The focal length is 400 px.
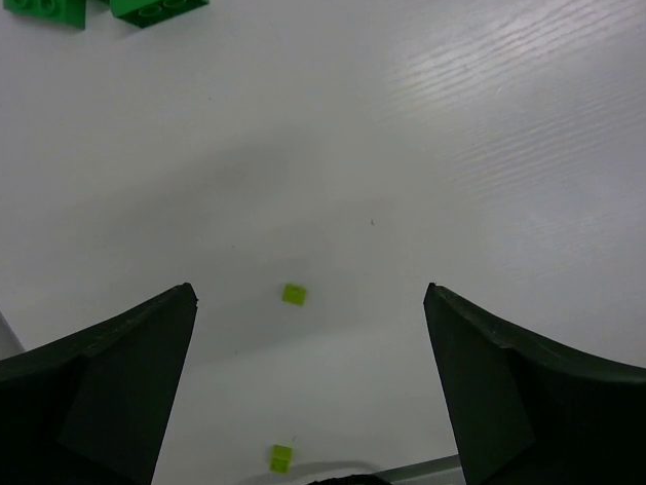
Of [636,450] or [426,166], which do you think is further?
[426,166]

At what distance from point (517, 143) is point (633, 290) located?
0.133 meters

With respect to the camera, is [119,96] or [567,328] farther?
[567,328]

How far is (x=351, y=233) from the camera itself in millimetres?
277

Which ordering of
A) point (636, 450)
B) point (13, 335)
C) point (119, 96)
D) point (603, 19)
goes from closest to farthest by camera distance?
point (636, 450), point (603, 19), point (119, 96), point (13, 335)

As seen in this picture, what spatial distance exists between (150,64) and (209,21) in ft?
0.154

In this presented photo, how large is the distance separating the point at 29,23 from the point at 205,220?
16.4 centimetres

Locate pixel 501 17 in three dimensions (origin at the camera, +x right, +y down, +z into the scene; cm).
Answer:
(10.4, -13.1, 23.1)

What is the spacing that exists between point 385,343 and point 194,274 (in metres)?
0.150

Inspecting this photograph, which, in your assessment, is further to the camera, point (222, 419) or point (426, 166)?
point (222, 419)

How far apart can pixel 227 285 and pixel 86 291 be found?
0.112 metres

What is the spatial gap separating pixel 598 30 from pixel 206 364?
0.345 meters

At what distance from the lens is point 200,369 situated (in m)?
0.320

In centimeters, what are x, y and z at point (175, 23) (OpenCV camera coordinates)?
(-9.1, -13.5, 24.7)

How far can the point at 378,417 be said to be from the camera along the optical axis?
32.0 centimetres

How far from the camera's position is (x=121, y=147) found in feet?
0.895

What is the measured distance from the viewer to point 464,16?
233mm

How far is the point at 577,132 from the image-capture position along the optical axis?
245 millimetres

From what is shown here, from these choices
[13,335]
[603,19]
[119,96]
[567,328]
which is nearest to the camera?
[603,19]

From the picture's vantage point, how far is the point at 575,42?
0.232m

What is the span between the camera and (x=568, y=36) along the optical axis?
231mm

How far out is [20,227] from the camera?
0.974 ft

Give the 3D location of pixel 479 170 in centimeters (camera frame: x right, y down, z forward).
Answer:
(10.0, -4.7, 25.7)
